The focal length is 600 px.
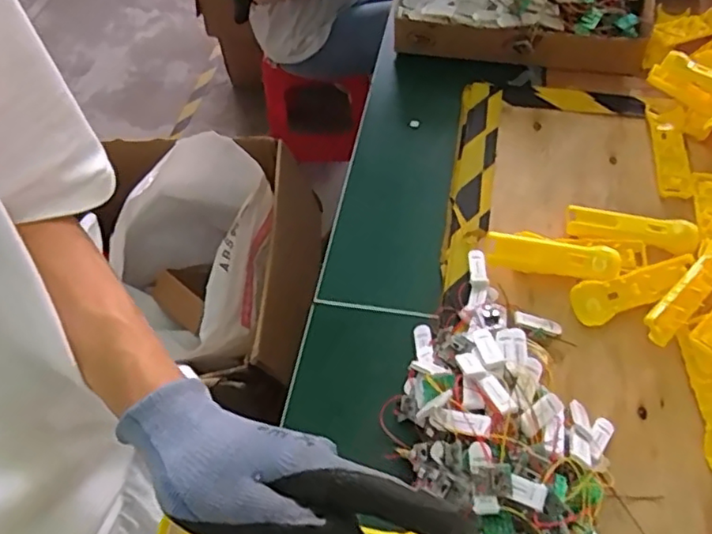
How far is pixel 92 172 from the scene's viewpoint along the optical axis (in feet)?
1.309

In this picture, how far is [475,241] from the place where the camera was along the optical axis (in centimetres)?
78.7

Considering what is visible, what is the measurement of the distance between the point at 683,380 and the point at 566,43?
0.544 m

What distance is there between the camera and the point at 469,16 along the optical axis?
36.98 inches

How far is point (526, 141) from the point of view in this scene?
0.887m

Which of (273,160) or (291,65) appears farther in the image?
(291,65)

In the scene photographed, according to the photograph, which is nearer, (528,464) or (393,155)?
(528,464)

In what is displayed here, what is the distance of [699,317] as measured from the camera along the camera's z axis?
2.173 feet

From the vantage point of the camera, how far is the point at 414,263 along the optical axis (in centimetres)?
94.1

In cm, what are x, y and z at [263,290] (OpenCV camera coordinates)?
(-17.9, 4.2, 118.5)

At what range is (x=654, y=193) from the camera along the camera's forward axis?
2.570 feet

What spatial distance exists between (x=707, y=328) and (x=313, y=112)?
1.291m

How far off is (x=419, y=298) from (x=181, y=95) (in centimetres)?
160.0

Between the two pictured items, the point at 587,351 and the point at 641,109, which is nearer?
the point at 587,351

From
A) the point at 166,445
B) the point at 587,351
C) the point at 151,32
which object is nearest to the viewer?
the point at 166,445

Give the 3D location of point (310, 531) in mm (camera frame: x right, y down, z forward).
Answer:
(-21, 124, 297)

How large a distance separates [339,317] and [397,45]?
51.0 centimetres

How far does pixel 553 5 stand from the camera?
0.910 metres

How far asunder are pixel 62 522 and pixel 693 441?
574 mm

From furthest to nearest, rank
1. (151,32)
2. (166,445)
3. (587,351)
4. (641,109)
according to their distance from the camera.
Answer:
(151,32)
(641,109)
(587,351)
(166,445)

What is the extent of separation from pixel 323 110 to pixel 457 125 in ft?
2.802

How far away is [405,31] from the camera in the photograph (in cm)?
98.2

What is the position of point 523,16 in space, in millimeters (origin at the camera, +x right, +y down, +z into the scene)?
(261, -392, 905)
